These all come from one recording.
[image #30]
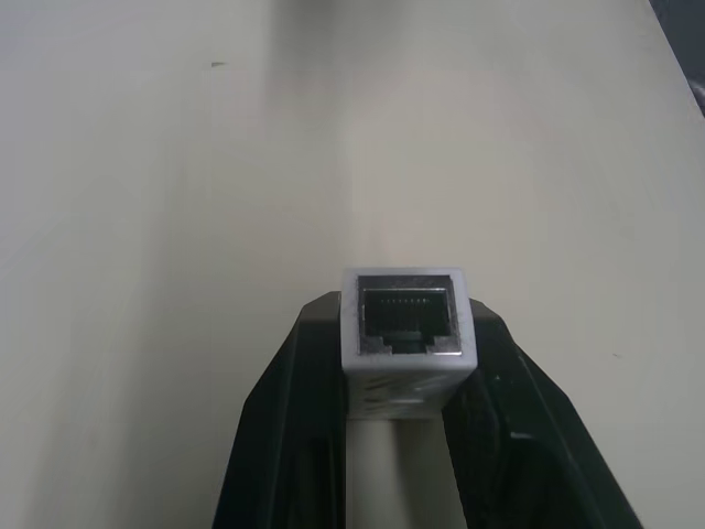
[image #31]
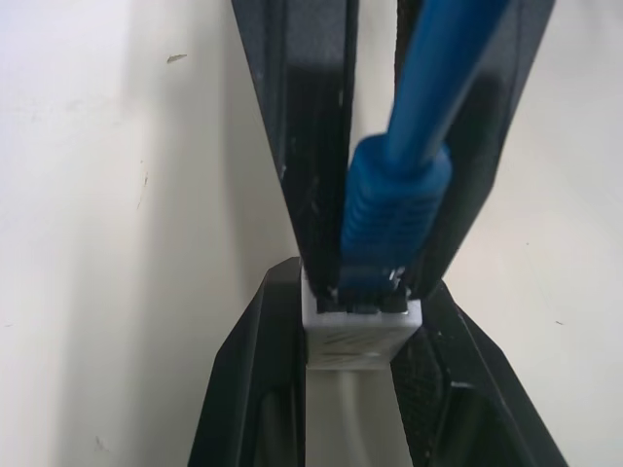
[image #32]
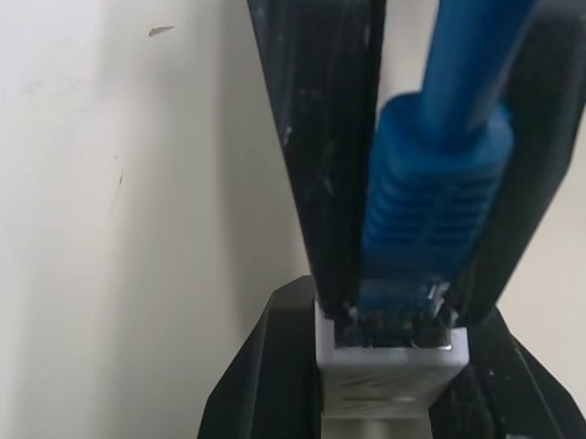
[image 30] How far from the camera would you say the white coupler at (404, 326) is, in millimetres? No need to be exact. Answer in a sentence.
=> The camera is 69mm from the white coupler at (404, 326).
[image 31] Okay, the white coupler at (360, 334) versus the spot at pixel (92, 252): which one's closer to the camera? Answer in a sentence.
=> It's the white coupler at (360, 334).
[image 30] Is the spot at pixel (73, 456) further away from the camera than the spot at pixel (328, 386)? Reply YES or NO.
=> YES.
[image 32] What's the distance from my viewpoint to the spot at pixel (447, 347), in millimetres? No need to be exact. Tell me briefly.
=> Estimated at 64mm.
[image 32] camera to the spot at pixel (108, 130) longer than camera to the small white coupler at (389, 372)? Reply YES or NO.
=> YES.
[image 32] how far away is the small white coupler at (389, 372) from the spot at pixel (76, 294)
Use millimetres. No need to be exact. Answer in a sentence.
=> I get 71mm.
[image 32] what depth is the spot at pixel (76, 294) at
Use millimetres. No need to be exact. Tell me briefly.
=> 105mm or so.
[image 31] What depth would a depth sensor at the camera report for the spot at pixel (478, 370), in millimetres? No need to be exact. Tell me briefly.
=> Around 60mm.
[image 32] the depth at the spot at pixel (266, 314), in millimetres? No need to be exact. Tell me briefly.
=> 74mm from the camera.
